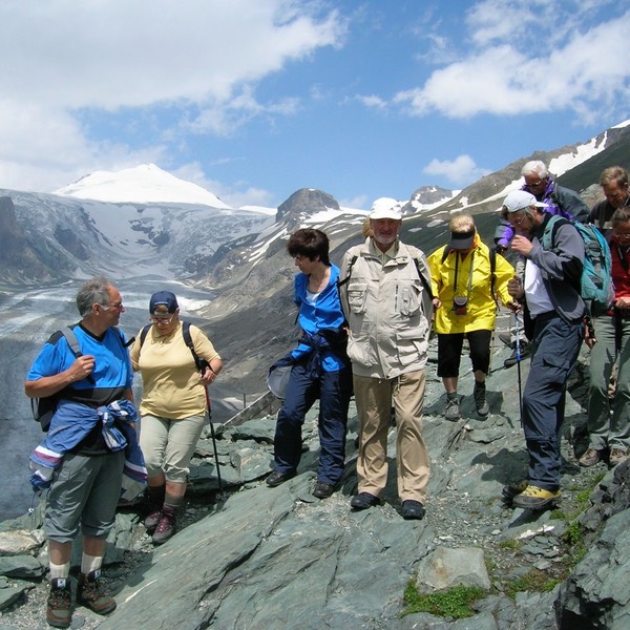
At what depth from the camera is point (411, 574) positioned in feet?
16.8

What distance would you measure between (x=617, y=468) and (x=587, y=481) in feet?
3.61

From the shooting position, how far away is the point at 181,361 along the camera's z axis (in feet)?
21.7

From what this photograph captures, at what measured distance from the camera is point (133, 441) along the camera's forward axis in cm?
571

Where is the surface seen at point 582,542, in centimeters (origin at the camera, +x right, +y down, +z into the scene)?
(207, 176, 496)

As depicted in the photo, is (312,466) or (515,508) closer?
(515,508)

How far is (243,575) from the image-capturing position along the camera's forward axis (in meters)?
5.40

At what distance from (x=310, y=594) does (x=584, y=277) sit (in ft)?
11.5

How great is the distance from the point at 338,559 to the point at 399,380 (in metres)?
1.64

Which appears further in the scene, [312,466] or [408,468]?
[312,466]

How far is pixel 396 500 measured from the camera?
6230 mm

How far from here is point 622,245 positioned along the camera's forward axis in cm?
632

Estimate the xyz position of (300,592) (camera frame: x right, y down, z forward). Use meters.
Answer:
(-0.11, 2.19, 5.06)

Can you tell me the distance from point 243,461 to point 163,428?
2114 mm

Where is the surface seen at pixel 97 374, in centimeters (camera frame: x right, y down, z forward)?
(-184, 50, 542)

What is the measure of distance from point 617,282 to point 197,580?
4.81 meters

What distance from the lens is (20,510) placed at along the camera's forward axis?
158 feet

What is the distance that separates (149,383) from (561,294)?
4.10m

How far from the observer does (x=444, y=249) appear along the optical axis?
7.75 m

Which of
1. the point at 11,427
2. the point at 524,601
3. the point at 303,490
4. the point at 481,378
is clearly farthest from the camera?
the point at 11,427

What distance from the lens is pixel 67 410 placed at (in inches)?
207

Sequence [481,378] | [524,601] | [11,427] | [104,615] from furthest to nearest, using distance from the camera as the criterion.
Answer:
[11,427] → [481,378] → [104,615] → [524,601]

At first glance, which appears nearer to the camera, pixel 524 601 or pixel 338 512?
pixel 524 601
